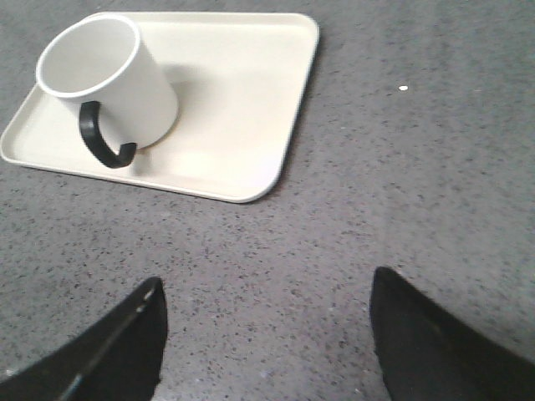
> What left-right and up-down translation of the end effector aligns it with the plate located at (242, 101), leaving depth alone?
Left 2.7 cm, up 1.2 cm
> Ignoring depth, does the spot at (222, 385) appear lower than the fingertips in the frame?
Yes
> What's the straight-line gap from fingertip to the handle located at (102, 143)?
25.7 cm
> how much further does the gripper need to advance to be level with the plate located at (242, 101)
30.5 cm
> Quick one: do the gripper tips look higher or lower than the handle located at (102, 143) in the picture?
Lower
